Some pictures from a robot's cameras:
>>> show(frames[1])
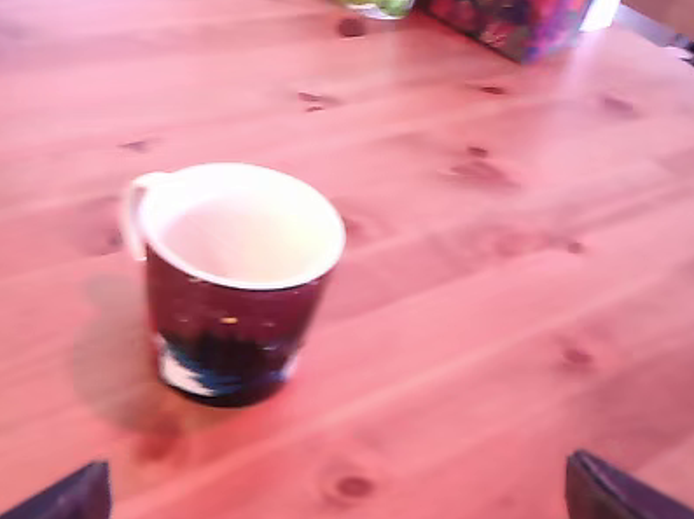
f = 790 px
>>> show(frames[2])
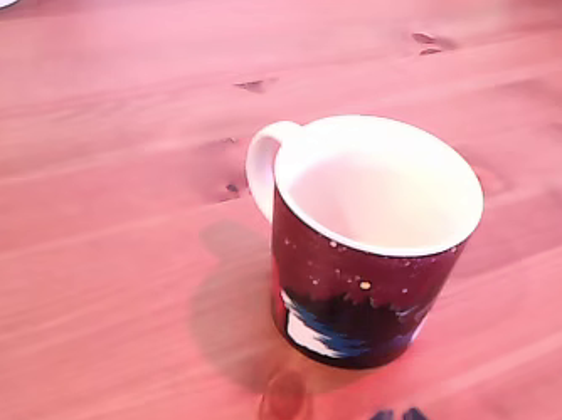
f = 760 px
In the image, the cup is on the right.
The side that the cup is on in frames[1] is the left.
